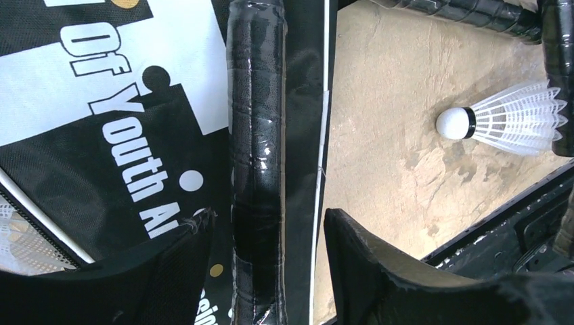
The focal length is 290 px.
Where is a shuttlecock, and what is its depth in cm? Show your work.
Location: (513, 121)
Edge pixels: (494, 95), (515, 153)
Apparent size = √((515 − 494)² + (153 − 95)²) = 62 px
Real size ≈ 5.2 cm
Distance from the camera = focal length × real size / apparent size = 290 × 5.2 / 62 = 24.3 cm
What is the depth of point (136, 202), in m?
0.139
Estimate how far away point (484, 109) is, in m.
0.226
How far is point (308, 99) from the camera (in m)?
0.158
